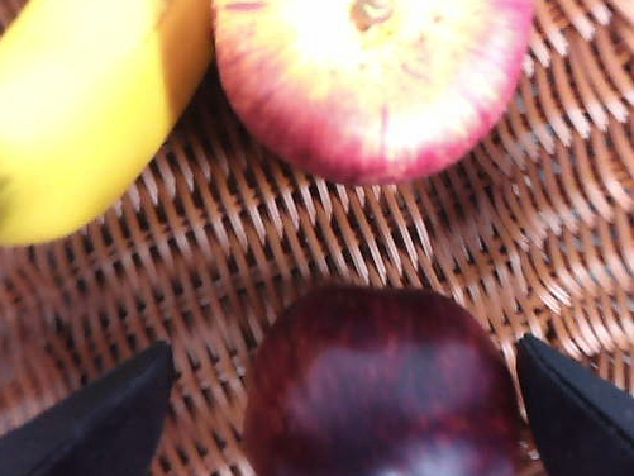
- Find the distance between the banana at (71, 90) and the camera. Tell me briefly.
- The banana at (71, 90) sits 110 mm from the camera.
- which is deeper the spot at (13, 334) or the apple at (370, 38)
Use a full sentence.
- Of the spot at (13, 334) and the apple at (370, 38), the one farther from the camera is the spot at (13, 334).
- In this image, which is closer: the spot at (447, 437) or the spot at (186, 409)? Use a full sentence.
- Between the spot at (447, 437) and the spot at (186, 409), the one closer to the camera is the spot at (447, 437).
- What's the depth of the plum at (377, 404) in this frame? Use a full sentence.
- In this image, the depth of the plum at (377, 404) is roughly 108 mm.
